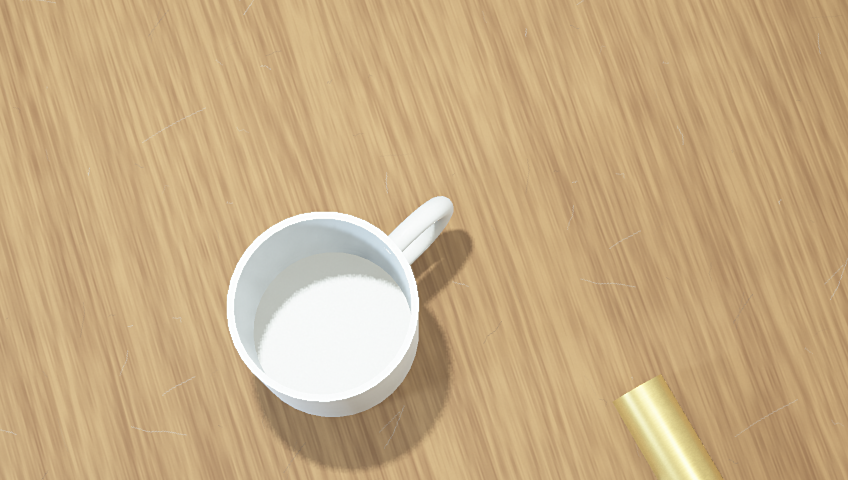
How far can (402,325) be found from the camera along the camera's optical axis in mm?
766

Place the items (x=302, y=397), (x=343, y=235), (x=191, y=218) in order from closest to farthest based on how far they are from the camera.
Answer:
(x=302, y=397) → (x=343, y=235) → (x=191, y=218)

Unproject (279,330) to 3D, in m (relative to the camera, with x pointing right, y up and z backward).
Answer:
(-0.070, -0.044, -0.765)

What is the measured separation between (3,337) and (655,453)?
1.044 feet

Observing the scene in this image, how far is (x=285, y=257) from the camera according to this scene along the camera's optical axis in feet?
2.458

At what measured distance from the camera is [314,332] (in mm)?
765

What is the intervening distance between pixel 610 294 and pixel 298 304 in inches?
6.00

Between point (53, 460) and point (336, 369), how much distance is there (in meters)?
0.142

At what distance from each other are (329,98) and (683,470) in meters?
0.251

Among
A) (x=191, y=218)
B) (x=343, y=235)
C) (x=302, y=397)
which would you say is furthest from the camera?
(x=191, y=218)

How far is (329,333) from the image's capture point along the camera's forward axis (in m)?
0.765

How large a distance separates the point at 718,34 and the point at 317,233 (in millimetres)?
234

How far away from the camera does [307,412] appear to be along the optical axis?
0.755 metres

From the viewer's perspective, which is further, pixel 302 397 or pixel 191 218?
pixel 191 218

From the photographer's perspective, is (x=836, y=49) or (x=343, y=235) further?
(x=836, y=49)

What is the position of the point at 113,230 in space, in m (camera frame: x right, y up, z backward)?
(-0.153, 0.005, -0.779)

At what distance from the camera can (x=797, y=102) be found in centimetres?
79.1

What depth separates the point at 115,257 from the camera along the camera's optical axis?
30.55 inches

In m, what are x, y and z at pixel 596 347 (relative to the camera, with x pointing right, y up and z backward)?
(0.084, -0.052, -0.768)

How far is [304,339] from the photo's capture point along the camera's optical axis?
76.5cm

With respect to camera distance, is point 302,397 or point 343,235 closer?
point 302,397

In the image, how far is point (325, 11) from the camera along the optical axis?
2.624ft

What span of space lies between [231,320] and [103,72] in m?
0.180
